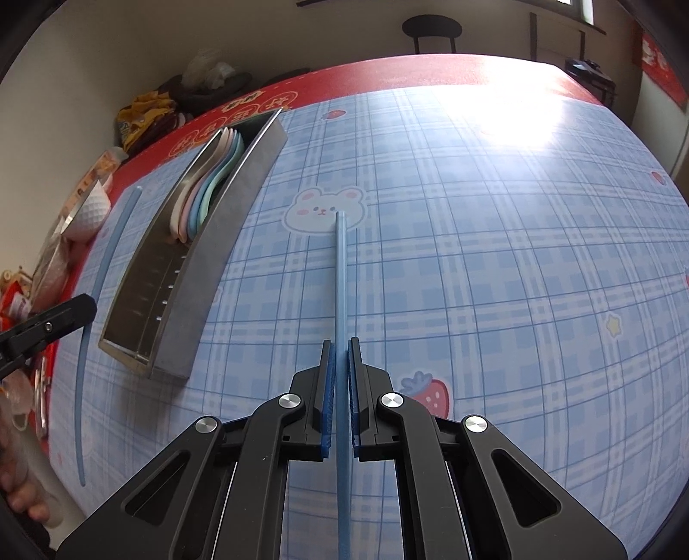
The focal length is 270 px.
[request] Which has more distance from the camera: pixel (x=167, y=136) or pixel (x=308, y=223)?
[reply] pixel (x=167, y=136)
[request] Say the depth of pixel (x=232, y=122). Measure in centimeters. A rough figure will do.
[reply] 37
[request] Given pixel (x=273, y=222) and pixel (x=470, y=301), return the one closer to the camera.
[reply] pixel (x=470, y=301)
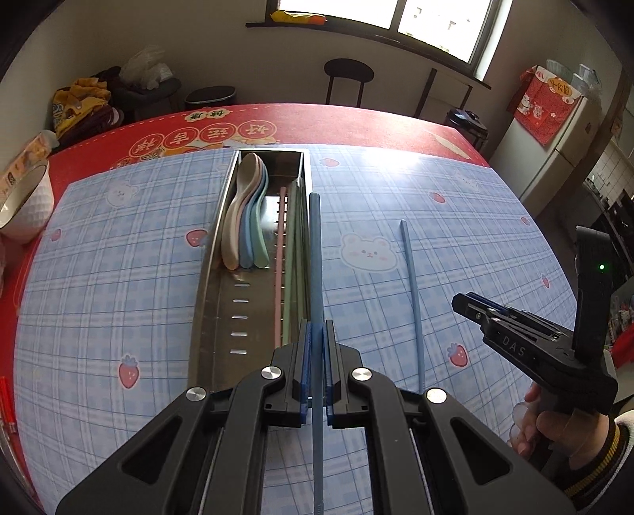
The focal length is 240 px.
[request] Which has more distance from the camera: pixel (x=454, y=78) or pixel (x=495, y=245)?
[reply] pixel (x=454, y=78)
[request] Say the depth of pixel (x=211, y=427). Measure in centimeters. A rough figure will do.
[reply] 6
[request] Given pixel (x=438, y=269) and pixel (x=388, y=163), return the one closer to the camera.
[reply] pixel (x=438, y=269)
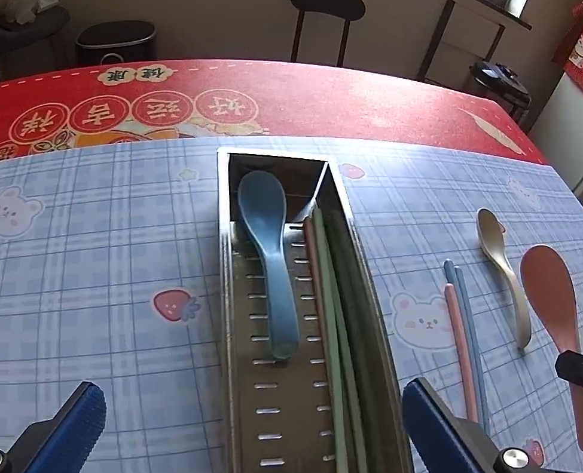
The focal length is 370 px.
[request] Which has more distance from the camera: pixel (x=15, y=18) or pixel (x=151, y=466)?
[reply] pixel (x=15, y=18)
[request] Say the depth of pixel (x=369, y=70). Measure in centimeters. A rough figure will do.
[reply] 136
[request] Given pixel (x=149, y=122) and pixel (x=5, y=30), return the one closer to the camera.
[reply] pixel (x=149, y=122)
